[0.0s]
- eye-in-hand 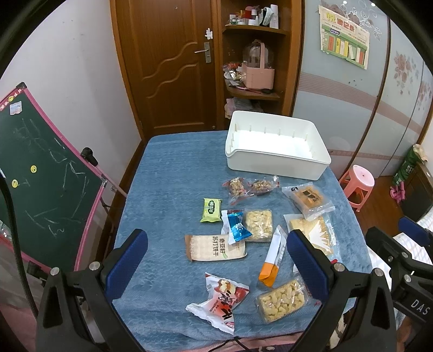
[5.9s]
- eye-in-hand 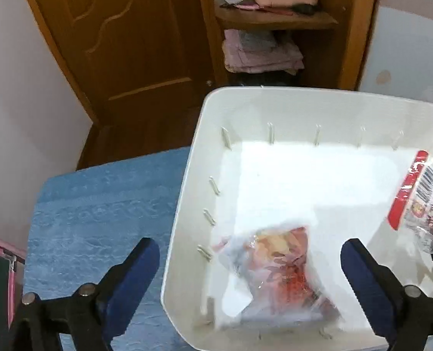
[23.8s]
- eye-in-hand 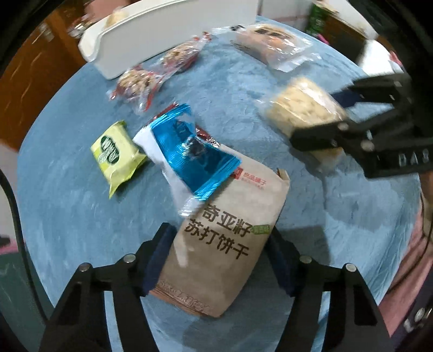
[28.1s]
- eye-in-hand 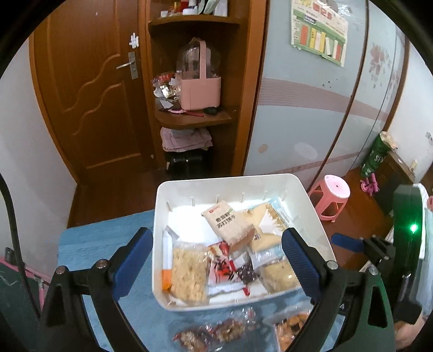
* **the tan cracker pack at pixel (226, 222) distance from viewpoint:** 13.2 inches
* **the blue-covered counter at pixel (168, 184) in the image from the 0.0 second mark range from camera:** 18.3 inches
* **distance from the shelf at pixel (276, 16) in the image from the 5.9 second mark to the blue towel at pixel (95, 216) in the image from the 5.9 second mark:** 22.7 inches
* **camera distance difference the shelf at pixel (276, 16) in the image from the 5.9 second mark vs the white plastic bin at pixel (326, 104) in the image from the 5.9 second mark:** 9.7 inches
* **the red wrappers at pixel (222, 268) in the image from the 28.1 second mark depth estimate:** 10.0 inches
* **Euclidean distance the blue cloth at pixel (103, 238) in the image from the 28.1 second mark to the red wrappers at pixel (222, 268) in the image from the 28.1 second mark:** 11.2 inches
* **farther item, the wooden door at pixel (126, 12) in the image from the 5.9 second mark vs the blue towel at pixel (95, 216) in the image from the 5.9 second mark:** The wooden door
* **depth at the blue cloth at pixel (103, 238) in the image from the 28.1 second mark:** 12.4 inches
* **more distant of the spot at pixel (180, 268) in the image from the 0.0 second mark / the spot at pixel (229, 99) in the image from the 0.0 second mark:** The spot at pixel (229, 99) in the image from the 0.0 second mark
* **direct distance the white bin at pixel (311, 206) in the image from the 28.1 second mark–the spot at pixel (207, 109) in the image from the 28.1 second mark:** 22.4 inches
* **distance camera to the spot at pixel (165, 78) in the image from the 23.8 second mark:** 5.7 inches
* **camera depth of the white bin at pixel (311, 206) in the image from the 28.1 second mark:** 12.0 inches
